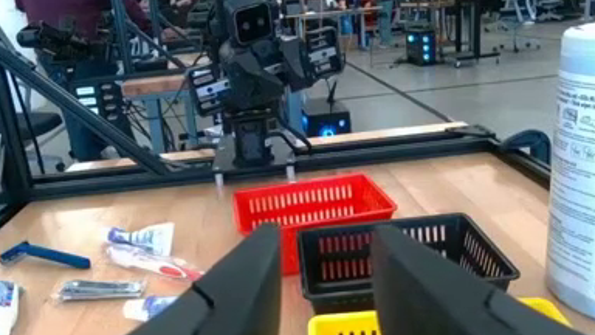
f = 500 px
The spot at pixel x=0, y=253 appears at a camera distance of 0.56 meters.
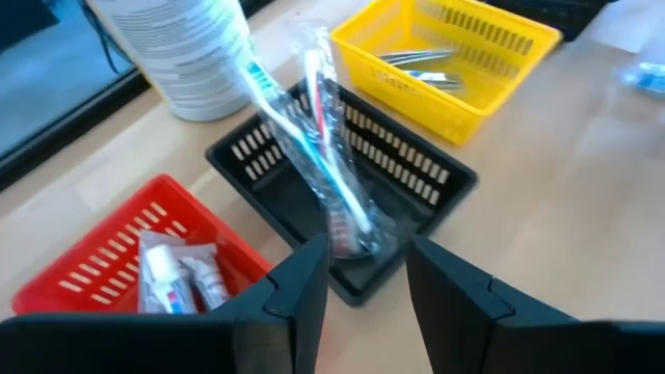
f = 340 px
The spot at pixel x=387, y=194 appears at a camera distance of 0.27 meters.
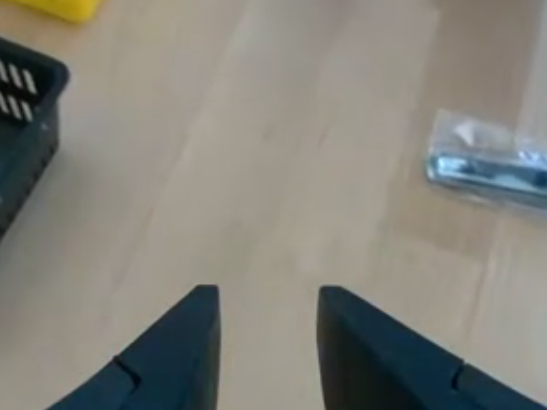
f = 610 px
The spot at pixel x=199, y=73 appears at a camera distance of 0.29 meters.
